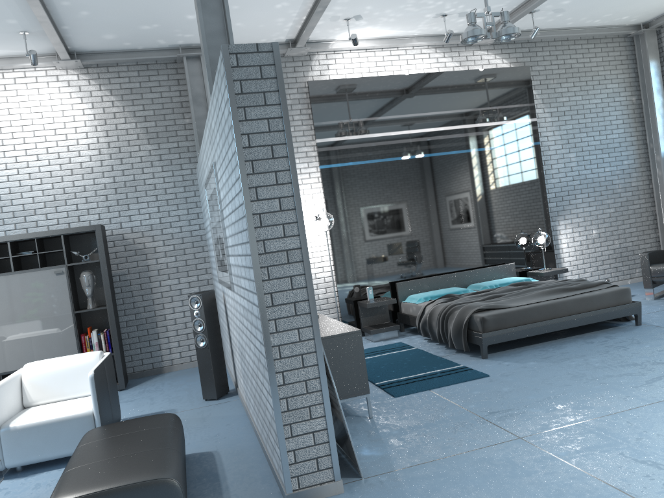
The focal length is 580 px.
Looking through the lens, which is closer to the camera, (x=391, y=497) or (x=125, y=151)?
(x=391, y=497)

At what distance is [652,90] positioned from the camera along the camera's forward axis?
8.91m

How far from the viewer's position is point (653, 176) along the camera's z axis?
9120mm

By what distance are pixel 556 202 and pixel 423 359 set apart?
419 centimetres

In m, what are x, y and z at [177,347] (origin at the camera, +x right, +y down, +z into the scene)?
(-1.96, 1.26, 7.31)

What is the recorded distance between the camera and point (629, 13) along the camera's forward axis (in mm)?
8337

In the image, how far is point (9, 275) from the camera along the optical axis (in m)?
6.29

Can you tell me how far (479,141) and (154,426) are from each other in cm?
623

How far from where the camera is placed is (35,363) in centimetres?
489

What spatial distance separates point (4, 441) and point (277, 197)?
2.90m

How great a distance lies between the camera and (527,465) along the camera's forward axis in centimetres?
320

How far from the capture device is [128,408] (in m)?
5.74

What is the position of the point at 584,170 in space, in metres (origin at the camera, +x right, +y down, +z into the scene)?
(3.92, -1.21, 8.91)

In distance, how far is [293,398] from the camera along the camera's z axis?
10.2 ft

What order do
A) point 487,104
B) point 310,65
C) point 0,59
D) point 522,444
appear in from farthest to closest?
1. point 487,104
2. point 310,65
3. point 0,59
4. point 522,444

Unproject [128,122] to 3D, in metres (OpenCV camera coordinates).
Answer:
(-2.54, -1.58, 7.19)

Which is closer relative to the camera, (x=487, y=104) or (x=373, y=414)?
(x=373, y=414)

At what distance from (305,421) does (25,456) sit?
2.44 m

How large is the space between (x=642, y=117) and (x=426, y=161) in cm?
394

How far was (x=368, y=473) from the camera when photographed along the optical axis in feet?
11.1

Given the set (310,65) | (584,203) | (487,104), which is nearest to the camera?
(310,65)

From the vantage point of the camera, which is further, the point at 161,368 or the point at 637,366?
the point at 161,368

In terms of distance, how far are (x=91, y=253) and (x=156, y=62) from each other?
2.56 metres
